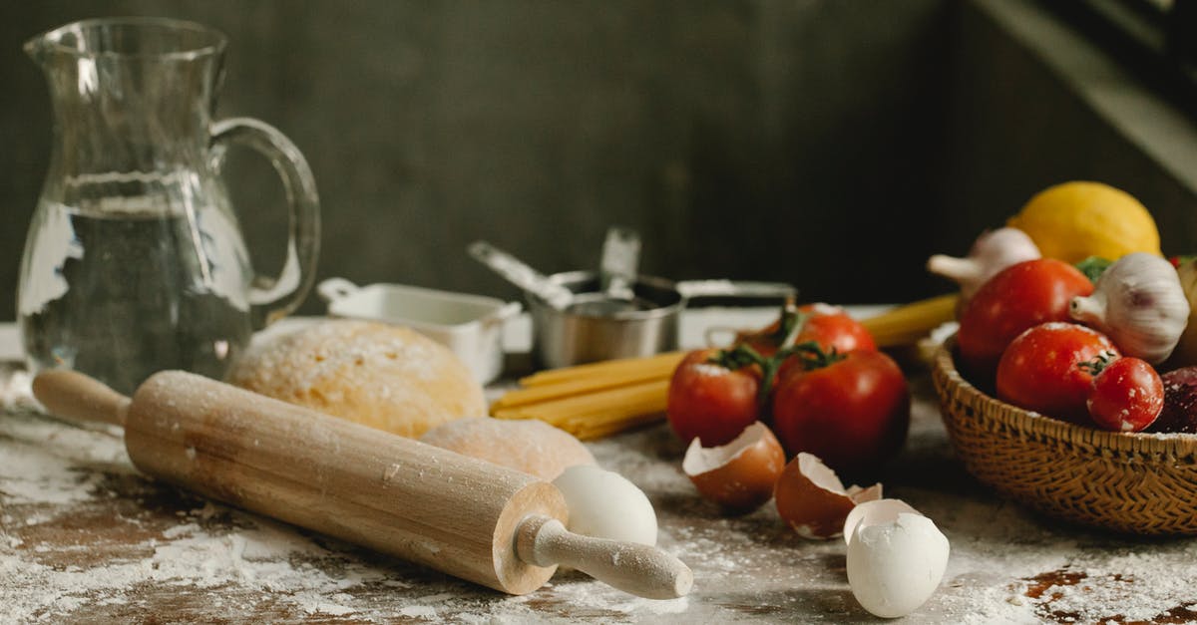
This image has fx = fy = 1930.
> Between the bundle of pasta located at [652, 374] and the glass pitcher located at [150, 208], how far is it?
approximately 31.0 centimetres
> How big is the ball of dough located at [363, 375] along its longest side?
approximately 13.4 centimetres
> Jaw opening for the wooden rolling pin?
approximately 5.5 centimetres
